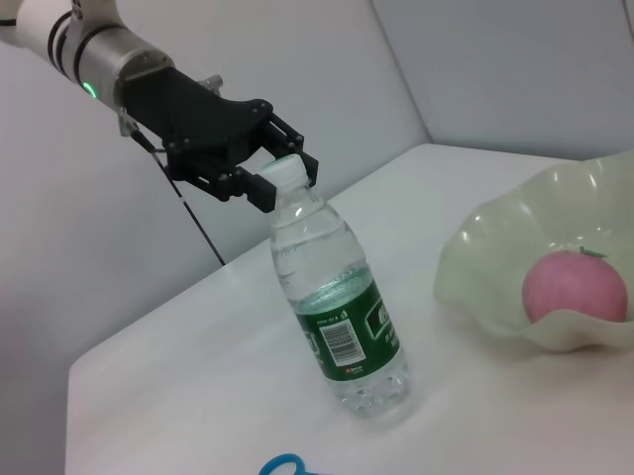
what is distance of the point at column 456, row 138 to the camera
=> About 854 mm
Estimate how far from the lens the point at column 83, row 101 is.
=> About 766 mm
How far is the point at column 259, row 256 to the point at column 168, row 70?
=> About 419 mm
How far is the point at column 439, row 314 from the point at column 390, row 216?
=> About 245 mm
